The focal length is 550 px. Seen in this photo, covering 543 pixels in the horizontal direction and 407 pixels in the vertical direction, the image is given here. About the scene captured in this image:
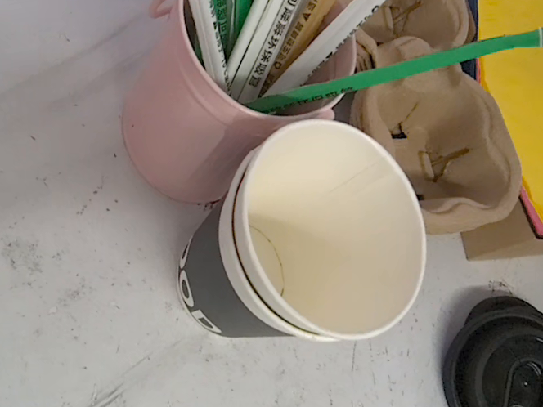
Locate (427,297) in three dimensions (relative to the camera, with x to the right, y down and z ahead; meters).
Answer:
(0.106, 0.063, 0.415)

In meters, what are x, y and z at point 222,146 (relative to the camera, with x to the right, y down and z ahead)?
(-0.026, -0.026, 0.276)

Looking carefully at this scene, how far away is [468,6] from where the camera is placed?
43.8cm

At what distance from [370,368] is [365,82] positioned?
0.19 m

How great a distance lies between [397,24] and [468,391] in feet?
0.83

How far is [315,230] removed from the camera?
1.001ft

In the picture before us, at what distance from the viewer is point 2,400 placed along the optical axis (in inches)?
10.34

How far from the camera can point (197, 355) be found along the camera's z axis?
32.0cm

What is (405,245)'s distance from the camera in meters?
0.26

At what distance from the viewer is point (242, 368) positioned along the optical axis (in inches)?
13.02

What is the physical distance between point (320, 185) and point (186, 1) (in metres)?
0.10

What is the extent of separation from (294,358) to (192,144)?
0.15m

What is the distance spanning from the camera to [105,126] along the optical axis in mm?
335

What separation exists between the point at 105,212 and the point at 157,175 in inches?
1.48

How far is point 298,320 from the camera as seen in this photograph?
0.719ft

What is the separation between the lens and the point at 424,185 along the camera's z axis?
0.41 metres

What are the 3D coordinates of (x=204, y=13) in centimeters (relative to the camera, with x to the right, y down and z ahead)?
(-3.4, -8.3, 25.9)

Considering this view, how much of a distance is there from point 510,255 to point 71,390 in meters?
0.34
